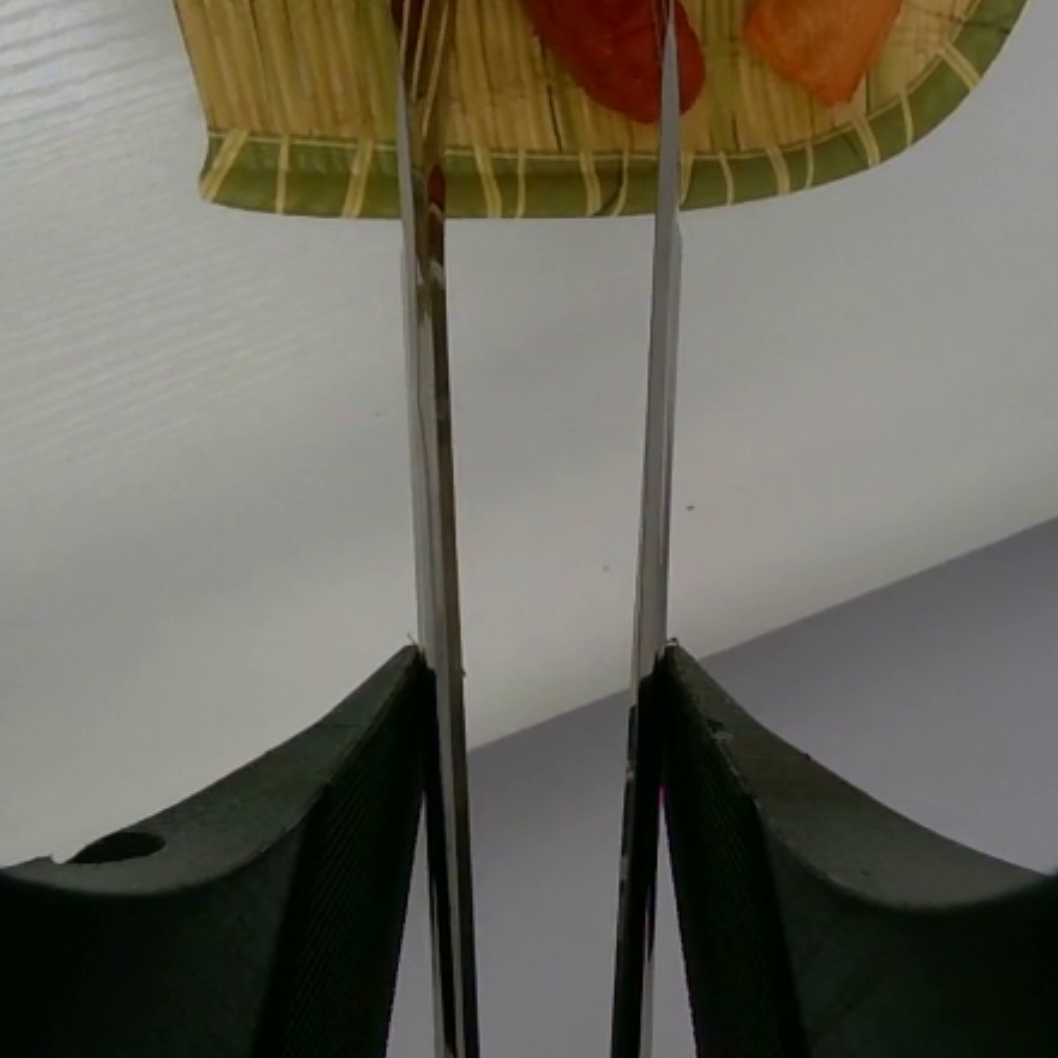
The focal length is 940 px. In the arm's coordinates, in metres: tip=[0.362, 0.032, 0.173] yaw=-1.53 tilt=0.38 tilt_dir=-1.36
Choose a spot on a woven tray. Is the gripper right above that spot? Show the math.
Woven tray: pixel (286, 22)
Going straight down, the gripper lands at: (330, 207)
Offset right in the picture ≈ -0.006 m
Offset up in the picture ≈ 0.053 m
Picture right, in the arm's axes = (cos(yaw), sin(yaw)) = (cos(-1.53), sin(-1.53)) = (0.041, -0.999)
Picture up, in the arm's axes = (-sin(yaw), cos(yaw)) = (0.999, 0.041)
Move = offset right × picture right + offset up × picture up = -0.006 × (0.041, -0.999) + 0.053 × (0.999, 0.041) = (0.053, 0.008) m
New position = tip + move = (0.362, 0.032) + (0.053, 0.008) = (0.415, 0.040) m
Length of the move = √(0.053² + 0.008²) = 0.054 m
Lined up (within 0.02 m)? 0.054 ≥ 0.02, so no
